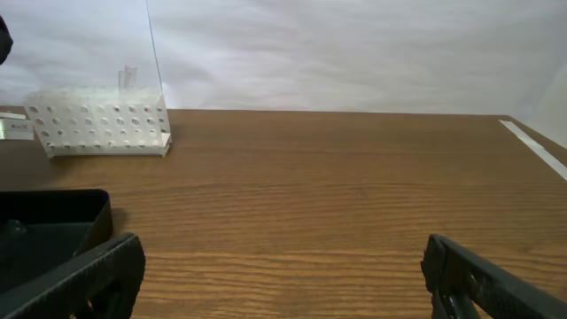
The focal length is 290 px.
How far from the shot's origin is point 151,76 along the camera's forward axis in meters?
0.581

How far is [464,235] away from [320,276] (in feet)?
0.622

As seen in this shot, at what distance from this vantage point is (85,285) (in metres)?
0.072

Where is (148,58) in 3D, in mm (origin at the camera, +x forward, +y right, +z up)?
(563, -261, 203)

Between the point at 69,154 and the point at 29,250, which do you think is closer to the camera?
the point at 29,250

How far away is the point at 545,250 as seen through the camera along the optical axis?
32.8cm

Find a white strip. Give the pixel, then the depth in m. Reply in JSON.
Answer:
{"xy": [536, 145], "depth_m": 0.543}

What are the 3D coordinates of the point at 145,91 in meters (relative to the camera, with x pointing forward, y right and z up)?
(0.448, -0.211, 0.110)

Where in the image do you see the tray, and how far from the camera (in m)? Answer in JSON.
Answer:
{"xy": [49, 231], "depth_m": 0.319}

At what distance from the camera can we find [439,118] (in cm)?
63.7

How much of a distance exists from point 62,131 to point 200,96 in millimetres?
254

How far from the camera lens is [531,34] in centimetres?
56.7

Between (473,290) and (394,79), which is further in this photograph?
(394,79)

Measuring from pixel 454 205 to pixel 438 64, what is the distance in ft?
1.112

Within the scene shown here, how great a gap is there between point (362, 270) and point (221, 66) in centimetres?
46.0

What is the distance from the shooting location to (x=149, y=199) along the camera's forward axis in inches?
14.76

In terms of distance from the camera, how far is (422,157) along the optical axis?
49.1 cm

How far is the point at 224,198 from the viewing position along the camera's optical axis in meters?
0.382

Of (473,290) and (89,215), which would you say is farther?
(89,215)
